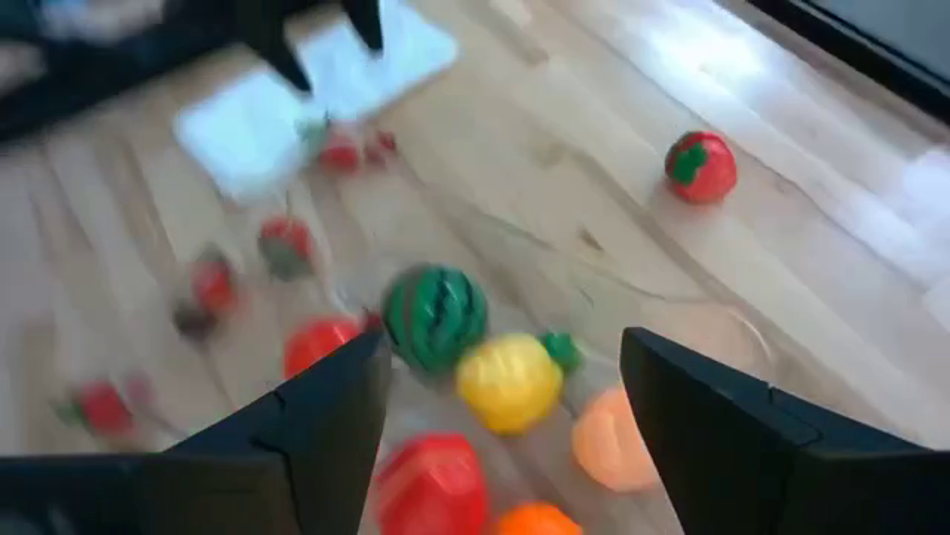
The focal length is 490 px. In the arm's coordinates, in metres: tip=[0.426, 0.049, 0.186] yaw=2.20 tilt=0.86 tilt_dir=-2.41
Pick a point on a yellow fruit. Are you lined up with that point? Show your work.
Yellow fruit: at (509, 381)
Spot straight below the gripper: (534, 457)
Error right in the image ≈ -0.009 m
Error up in the image ≈ 0.031 m
Image right, in the arm's axes = (cos(yaw), sin(yaw)) = (cos(2.20), sin(2.20)) = (-0.589, 0.808)
Image up, in the arm's axes = (-sin(yaw), cos(yaw)) = (-0.808, -0.589)
Move = error right × image right + error up × image up = -0.009 × (-0.589, 0.808) + 0.031 × (-0.808, -0.589) = (-0.020, -0.026) m
Goal = tip + move = (0.426, 0.049) + (-0.020, -0.026) = (0.406, 0.023) m
Length of the move = √((-0.020)² + (-0.026)²) = 0.033 m
Lined up (within 0.02 m)? 0.033 ≥ 0.02, so no
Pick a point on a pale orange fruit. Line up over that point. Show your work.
Pale orange fruit: at (612, 440)
Spot straight below the gripper: (534, 457)
Error right in the image ≈ 0.039 m
Error up in the image ≈ 0.001 m
Image right, in the arm's axes = (cos(yaw), sin(yaw)) = (cos(2.20), sin(2.20)) = (-0.589, 0.808)
Image up, in the arm's axes = (-sin(yaw), cos(yaw)) = (-0.808, -0.589)
Move = error right × image right + error up × image up = 0.039 × (-0.589, 0.808) + 0.001 × (-0.808, -0.589) = (-0.024, 0.031) m
Goal = tip + move = (0.426, 0.049) + (-0.024, 0.031) = (0.402, 0.080) m
Length of the move = √((-0.024)² + 0.031²) = 0.039 m
Lined up before the move (within 0.02 m)? 0.039 ≥ 0.02, so no
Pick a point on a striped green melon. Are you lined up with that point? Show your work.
Striped green melon: at (435, 315)
Spot straight below the gripper: (534, 457)
Error right in the image ≈ -0.048 m
Error up in the image ≈ 0.066 m
Image right, in the arm's axes = (cos(yaw), sin(yaw)) = (cos(2.20), sin(2.20)) = (-0.589, 0.808)
Image up, in the arm's axes = (-sin(yaw), cos(yaw)) = (-0.808, -0.589)
Move = error right × image right + error up × image up = -0.048 × (-0.589, 0.808) + 0.066 × (-0.808, -0.589) = (-0.025, -0.078) m
Goal = tip + move = (0.426, 0.049) + (-0.025, -0.078) = (0.401, -0.029) m
Length of the move = √((-0.025)² + (-0.078)²) = 0.082 m
Lined up (within 0.02 m)? 0.082 ≥ 0.02, so no
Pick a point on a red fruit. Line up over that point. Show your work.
Red fruit: at (431, 483)
Spot straight below the gripper: (534, 457)
Error right in the image ≈ -0.048 m
Error up in the image ≈ -0.018 m
Image right, in the arm's axes = (cos(yaw), sin(yaw)) = (cos(2.20), sin(2.20)) = (-0.589, 0.808)
Image up, in the arm's axes = (-sin(yaw), cos(yaw)) = (-0.808, -0.589)
Move = error right × image right + error up × image up = -0.048 × (-0.589, 0.808) + (-0.018) × (-0.808, -0.589) = (0.043, -0.028) m
Goal = tip + move = (0.426, 0.049) + (0.043, -0.028) = (0.469, 0.021) m
Length of the move = √(0.043² + (-0.028)²) = 0.051 m
Lined up before the move (within 0.02 m)? 0.051 ≥ 0.02, so no
